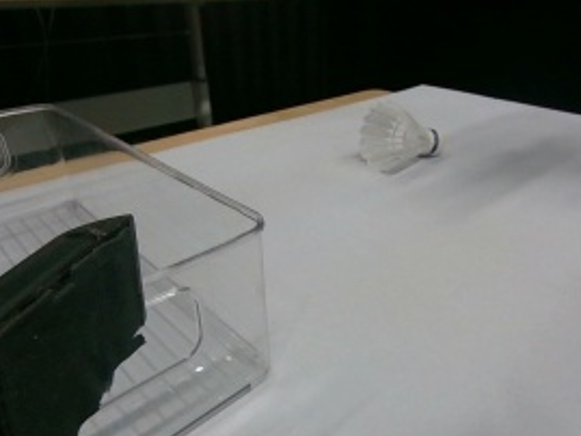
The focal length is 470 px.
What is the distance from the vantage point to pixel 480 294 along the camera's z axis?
25.9 cm

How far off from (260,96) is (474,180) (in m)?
2.09

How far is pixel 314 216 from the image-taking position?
352mm

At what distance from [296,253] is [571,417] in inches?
6.90

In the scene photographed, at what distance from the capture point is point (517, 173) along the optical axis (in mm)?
412

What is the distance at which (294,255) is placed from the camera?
0.30 m

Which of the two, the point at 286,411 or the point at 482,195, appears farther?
the point at 482,195

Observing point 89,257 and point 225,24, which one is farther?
point 225,24

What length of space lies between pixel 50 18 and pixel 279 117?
59.57 inches

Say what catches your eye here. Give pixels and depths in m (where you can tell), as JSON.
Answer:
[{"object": "clear tray", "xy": [173, 316]}, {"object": "shuttlecock", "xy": [394, 139], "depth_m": 0.435}]

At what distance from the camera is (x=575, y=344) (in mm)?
220

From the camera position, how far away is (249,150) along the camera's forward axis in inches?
19.08

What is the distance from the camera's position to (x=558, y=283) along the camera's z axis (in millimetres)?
265

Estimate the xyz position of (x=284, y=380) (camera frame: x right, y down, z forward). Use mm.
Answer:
(-2, 73, 210)

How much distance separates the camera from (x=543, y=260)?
0.29 metres

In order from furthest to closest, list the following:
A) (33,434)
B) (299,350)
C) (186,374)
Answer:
(299,350) > (186,374) > (33,434)

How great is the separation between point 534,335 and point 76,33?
199.2 cm

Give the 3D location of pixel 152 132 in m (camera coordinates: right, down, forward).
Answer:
(-0.573, -0.357, 2.015)
